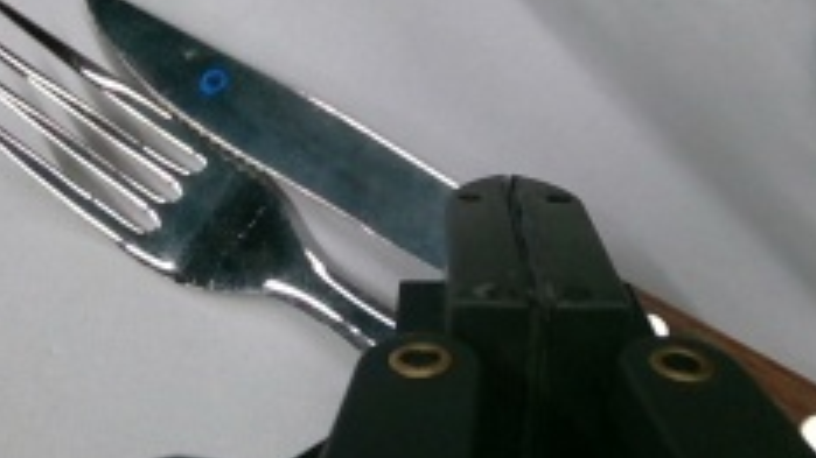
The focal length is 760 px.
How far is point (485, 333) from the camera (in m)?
0.08
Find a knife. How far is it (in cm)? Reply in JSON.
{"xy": [267, 120], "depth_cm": 13.2}
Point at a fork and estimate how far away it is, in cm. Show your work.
Location: (215, 235)
Opposite edges: (129, 249), (204, 140)
Size in pixels = sqrt((204 - 129)**2 + (249 - 140)**2) = 132 px
True size ~ 2.3 cm
Depth = focal length * true size / size in pixels = 760 * 2.3 / 132 = 13.2 cm
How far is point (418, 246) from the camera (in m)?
0.12
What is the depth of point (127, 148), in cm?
13.5
